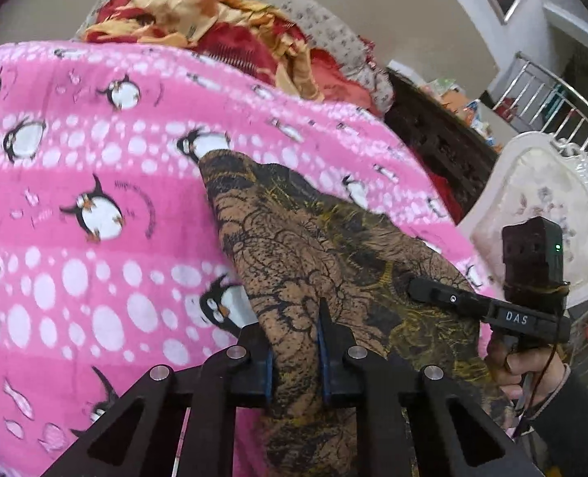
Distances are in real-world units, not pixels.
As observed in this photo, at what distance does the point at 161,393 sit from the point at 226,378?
0.023m

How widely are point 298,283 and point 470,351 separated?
0.161 meters

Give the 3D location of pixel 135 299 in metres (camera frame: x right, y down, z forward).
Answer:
(-0.085, 0.032, 0.113)

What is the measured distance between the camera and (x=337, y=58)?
2.628 feet

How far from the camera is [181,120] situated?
0.194 m

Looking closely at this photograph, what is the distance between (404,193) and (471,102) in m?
1.399

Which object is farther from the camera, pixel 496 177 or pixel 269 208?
pixel 496 177

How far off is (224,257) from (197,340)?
58mm

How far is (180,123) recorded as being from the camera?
193 mm

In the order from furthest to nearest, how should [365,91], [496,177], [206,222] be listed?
[365,91], [496,177], [206,222]

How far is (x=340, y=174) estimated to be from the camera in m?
0.294

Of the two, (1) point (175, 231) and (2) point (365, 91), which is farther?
(2) point (365, 91)

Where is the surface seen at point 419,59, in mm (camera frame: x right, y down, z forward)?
(780, -1132, 1128)

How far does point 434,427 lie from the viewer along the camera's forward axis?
0.048 meters

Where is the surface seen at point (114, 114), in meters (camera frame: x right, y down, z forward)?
(-0.158, -0.112, 0.161)

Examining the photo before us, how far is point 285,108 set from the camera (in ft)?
1.119

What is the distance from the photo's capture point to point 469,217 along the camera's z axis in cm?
57.3

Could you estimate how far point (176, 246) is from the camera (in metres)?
0.143

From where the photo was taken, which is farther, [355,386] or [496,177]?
[496,177]

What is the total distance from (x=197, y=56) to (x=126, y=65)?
178 millimetres

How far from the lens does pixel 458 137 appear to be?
90.4 cm

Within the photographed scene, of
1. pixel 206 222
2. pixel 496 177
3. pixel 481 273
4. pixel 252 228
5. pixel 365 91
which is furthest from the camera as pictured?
pixel 365 91

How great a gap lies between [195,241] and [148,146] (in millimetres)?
98
